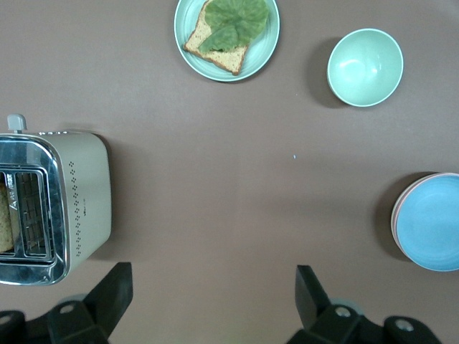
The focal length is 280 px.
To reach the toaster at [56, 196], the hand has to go left.
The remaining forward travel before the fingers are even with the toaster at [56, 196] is 0.268 meters.
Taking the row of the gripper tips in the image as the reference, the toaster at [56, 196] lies above it.
